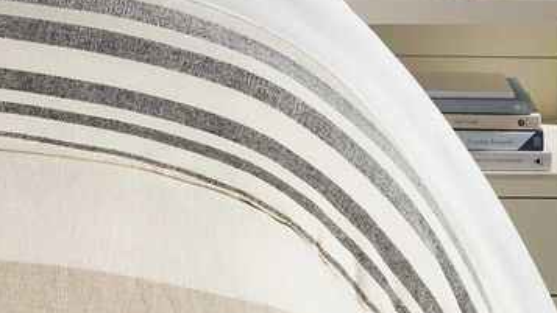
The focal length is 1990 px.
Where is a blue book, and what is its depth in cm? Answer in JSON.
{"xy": [503, 140], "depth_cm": 301.5}
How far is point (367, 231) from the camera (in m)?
1.831
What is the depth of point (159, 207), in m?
1.738
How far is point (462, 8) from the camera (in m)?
2.930
